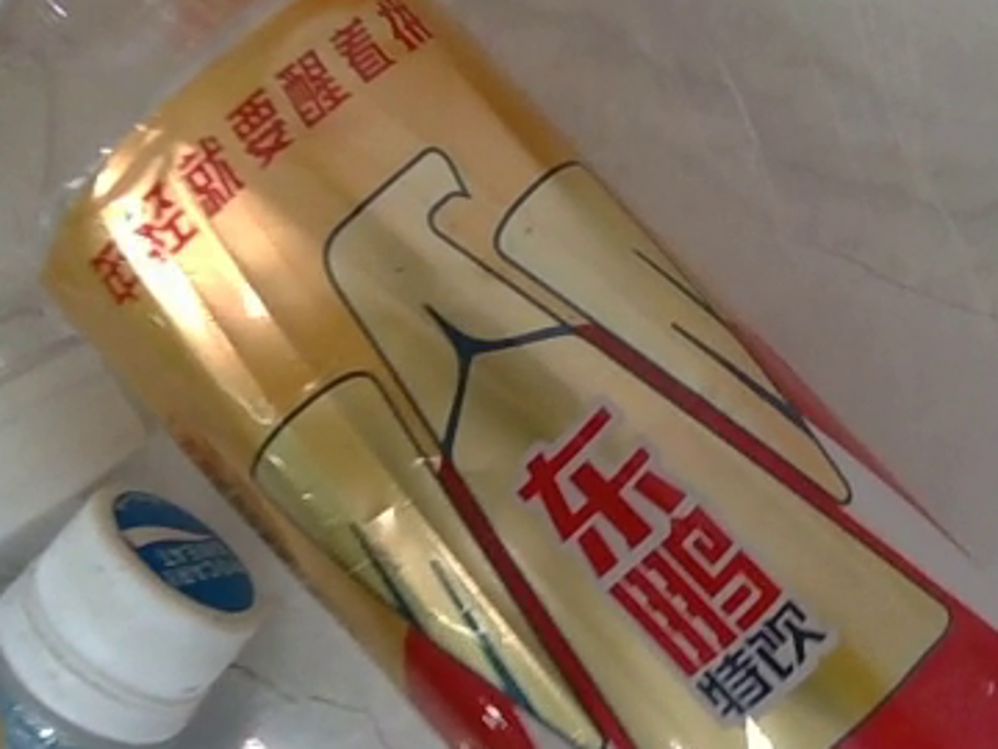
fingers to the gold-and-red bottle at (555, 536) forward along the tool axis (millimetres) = 25
